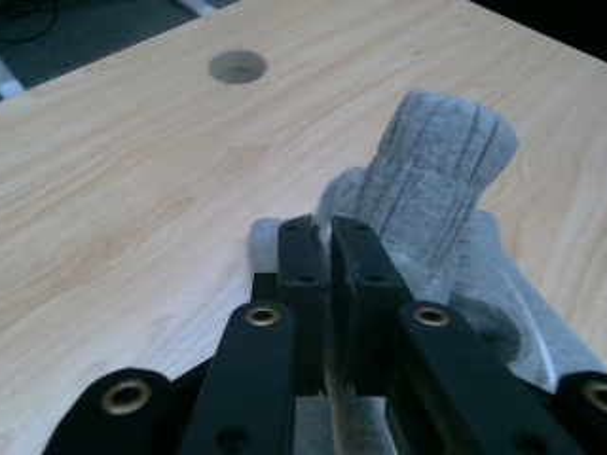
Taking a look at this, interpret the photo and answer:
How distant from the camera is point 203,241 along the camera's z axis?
0.248m

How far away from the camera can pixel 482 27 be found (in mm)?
405

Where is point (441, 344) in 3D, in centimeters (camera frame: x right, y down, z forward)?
(2.1, 1.8, 6.5)

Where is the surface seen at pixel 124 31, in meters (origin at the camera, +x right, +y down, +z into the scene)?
(-0.680, -0.745, 1.517)

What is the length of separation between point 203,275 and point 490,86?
28.3 centimetres

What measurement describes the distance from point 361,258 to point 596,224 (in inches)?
9.99

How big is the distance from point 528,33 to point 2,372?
49.3 centimetres

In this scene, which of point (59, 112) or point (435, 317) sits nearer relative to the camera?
point (435, 317)

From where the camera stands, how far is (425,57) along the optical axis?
1.214ft

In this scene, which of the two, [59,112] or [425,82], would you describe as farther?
[425,82]

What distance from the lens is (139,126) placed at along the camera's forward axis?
30.2cm

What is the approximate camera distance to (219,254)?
0.799ft

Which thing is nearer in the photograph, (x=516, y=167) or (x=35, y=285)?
(x=35, y=285)

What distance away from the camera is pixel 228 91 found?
330 millimetres

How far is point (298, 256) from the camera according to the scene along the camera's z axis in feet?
0.304

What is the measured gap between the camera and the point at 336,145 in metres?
0.302

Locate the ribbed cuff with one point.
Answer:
[437,165]

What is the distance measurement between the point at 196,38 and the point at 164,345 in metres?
0.285
